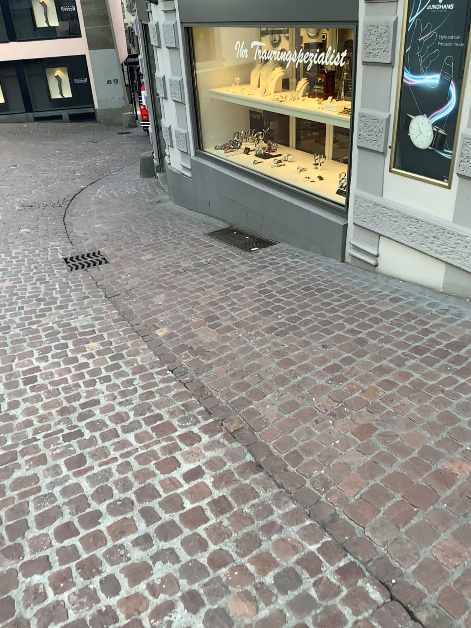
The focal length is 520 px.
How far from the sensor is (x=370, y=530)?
6.13 ft

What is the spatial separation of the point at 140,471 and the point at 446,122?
99.4 inches

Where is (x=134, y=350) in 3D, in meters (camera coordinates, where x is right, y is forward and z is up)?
(-0.62, 3.29, -0.27)

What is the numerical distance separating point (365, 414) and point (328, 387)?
0.29 metres

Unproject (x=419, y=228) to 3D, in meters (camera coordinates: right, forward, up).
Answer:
(1.21, 3.43, 0.52)

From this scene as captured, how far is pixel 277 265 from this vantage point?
4.33 metres

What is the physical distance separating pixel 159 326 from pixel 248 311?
61cm

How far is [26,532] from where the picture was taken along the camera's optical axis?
197 cm

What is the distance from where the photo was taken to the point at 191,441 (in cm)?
242

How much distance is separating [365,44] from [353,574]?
3.04m

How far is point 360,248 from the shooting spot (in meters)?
3.97

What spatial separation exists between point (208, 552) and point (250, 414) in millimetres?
828

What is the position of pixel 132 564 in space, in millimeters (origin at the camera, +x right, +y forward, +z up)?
(-351, 1807, -886)

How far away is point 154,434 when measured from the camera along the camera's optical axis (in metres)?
2.49

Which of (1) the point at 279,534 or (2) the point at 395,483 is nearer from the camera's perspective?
(1) the point at 279,534

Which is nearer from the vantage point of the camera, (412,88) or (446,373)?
(446,373)

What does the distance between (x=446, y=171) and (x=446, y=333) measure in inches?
38.5

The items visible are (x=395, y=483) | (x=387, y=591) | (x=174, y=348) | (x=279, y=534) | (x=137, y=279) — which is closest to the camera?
(x=387, y=591)

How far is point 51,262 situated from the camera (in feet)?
16.3

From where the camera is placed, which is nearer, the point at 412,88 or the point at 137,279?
the point at 412,88

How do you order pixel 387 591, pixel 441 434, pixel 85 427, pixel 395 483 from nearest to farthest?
1. pixel 387 591
2. pixel 395 483
3. pixel 441 434
4. pixel 85 427

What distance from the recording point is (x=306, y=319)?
3.37 m

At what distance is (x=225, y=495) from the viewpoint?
6.85 ft
